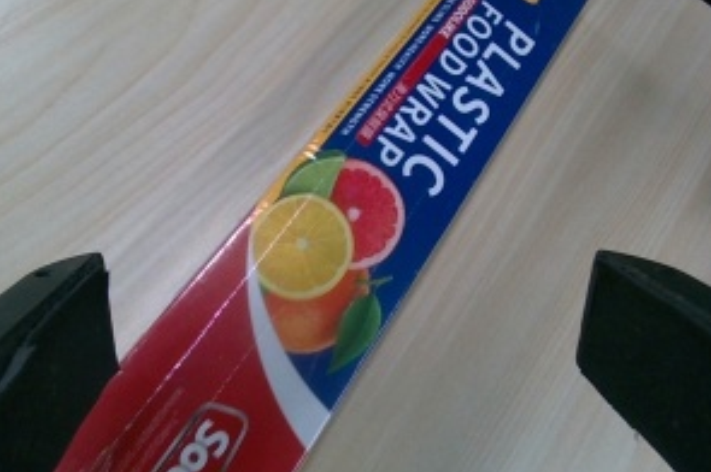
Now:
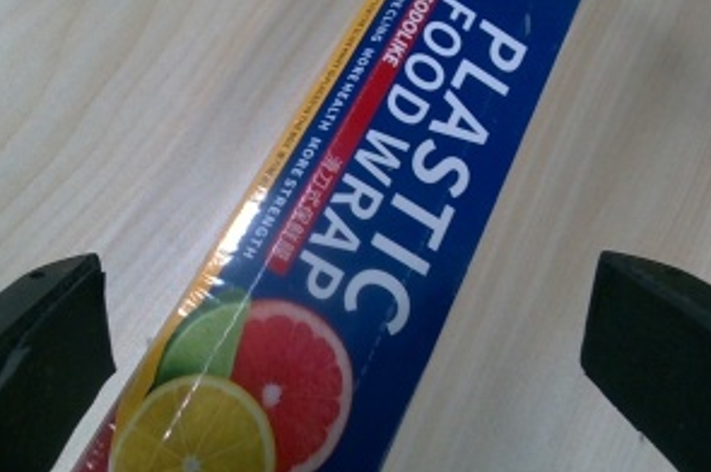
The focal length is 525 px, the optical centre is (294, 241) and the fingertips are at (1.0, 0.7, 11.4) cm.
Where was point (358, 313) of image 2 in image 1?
[411, 178]
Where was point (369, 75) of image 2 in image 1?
[429, 41]
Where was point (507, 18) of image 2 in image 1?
[524, 21]
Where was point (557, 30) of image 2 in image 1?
[557, 33]
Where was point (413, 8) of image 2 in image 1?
[461, 5]
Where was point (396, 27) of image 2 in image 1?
[449, 15]
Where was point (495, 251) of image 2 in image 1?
[498, 199]
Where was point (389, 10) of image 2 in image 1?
[445, 4]
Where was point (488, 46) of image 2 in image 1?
[509, 37]
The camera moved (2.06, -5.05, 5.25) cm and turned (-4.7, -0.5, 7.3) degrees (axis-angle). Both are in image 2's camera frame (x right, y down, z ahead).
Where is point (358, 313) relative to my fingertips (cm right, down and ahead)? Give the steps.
In image 1: (411, 178)
Lens distortion: small
Corrected for the turn = (411, 178) rotated by (4.7, 0.5, -7.3) degrees = (406, 119)
Shift in y = 119 − 313 = -194 px
Pixels from centre = 119 − 241 = -122 px
Depth = (focal length × move down − pixels from centre × move ahead) / shift = (525 × (-5.05) − (-122) × 5.25) / (-194) = (-2651.25 − (-640.5)) / (-194) = -2010.75 / (-194) = 10.4 cm
Right of the camera = (x − centre x) × depth / focal length = (358 − 294) × 10.4 / 525 = 1.3 cm
Down from the camera = (y − centre y) × depth / focal length = (313 − 241) × 10.4 / 525 = 1.4 cm
From the fingertips = (right, down, depth) − fingertips = (1.3, 1.4, 10.4) − (1.0, 0.7, 11.4) = (0.3, 0.7, -1.0) cm
Between the fingers? yes
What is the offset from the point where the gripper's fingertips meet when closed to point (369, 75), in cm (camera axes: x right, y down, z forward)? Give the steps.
In image 1: (429, 41)
Lens distortion: small
Corrected for the turn = (429, 41) rotated by (4.7, 0.5, -7.3) degrees = (409, -27)
Shift in y = -27 − 75 = -102 px
Pixels from centre = -27 − 241 = -268 px
Depth = (focal length × move down − pixels from centre × move ahead) / shift = (525 × (-5.05) − (-268) × 5.25) / (-102) = (-2651.25 − (-1407)) / (-102) = -1244.25 / (-102) = 12.2 cm
Right of the camera = (x − centre x) × depth / focal length = (369 − 294) × 12.2 / 525 = 1.7 cm
Down from the camera = (y − centre y) × depth / focal length = (75 − 241) × 12.2 / 525 = -3.9 cm
From the fingertips = (right, down, depth) − fingertips = (1.7, -3.9, 12.2) − (1.0, 0.7, 11.4) = (0.7, -4.6, 0.8) cm
Between the fingers? no
